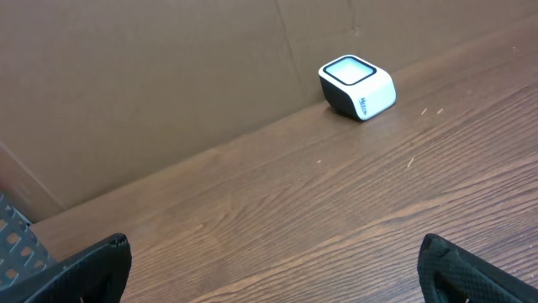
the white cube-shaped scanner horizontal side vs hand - Right.
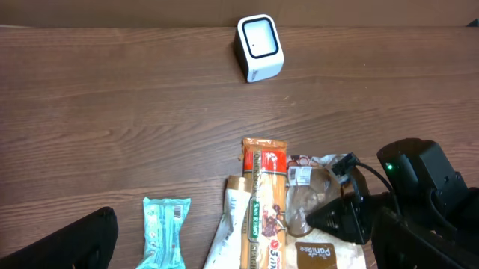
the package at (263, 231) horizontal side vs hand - Right.
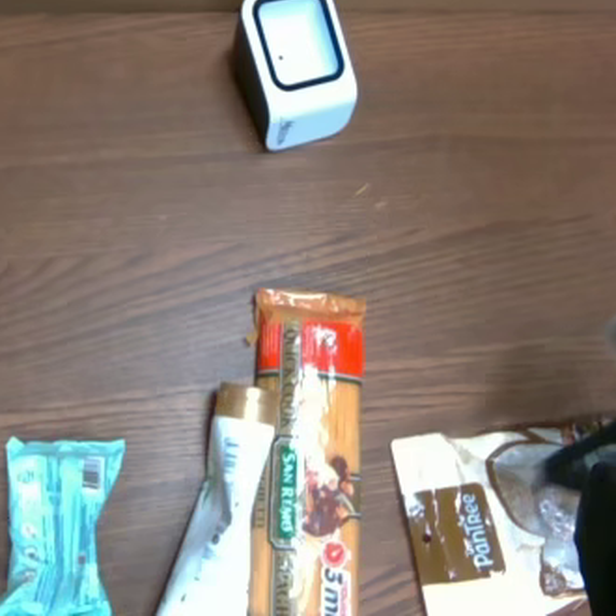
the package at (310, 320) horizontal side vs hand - Right.
